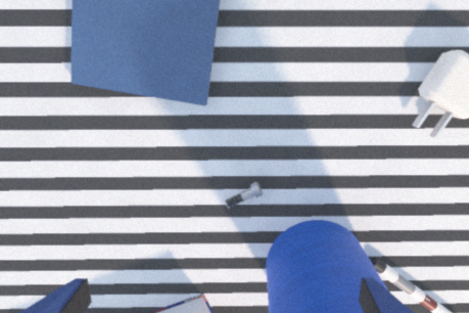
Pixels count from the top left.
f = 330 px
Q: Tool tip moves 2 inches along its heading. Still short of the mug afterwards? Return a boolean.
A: False
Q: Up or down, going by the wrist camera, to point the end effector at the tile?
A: Up.
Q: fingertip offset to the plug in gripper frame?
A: Right 4.7 inches, up 2.7 inches, forward 3.0 inches.
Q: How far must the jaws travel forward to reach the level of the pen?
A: 3.1 inches.
